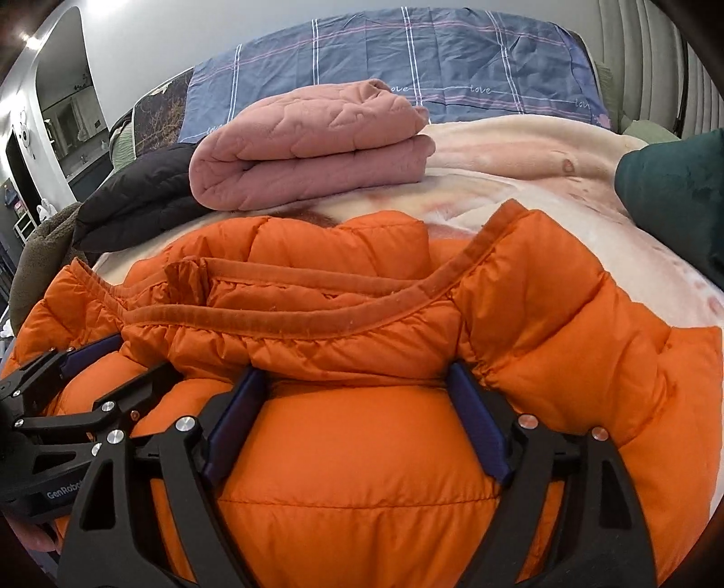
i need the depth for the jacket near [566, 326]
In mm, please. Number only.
80
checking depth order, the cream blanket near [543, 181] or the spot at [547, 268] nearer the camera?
spot at [547, 268]
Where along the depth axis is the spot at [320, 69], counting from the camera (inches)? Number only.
24.8
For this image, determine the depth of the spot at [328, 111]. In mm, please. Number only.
179
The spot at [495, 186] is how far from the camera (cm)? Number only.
20.6
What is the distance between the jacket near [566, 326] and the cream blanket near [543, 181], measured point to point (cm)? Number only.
32.9
